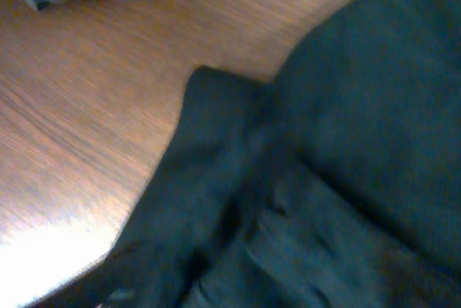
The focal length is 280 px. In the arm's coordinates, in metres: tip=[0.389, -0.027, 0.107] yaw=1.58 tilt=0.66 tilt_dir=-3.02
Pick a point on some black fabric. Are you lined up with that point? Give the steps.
Black fabric: pixel (341, 195)
Spot straight below the gripper: (273, 234)
Error right in the picture ~ 0.046 m
Error up in the picture ~ 0.026 m
Picture right, in the arm's axes = (cos(yaw), sin(yaw)) = (cos(1.58), sin(1.58)) = (-0.009, 1.000)
Picture up, in the arm's axes = (-sin(yaw), cos(yaw)) = (-1.000, -0.009)
Move = error right * picture right + error up * picture up = 0.046 * (-0.009, 1.000) + 0.026 * (-1.000, -0.009) = (-0.026, 0.046) m
Goal = tip + move = (0.389, -0.027) + (-0.026, 0.046) = (0.363, 0.019) m
Length of the move = sqrt((-0.026)**2 + 0.046**2) = 0.053 m
Lined up (within 0.02 m)? 0.053 >= 0.02, so no
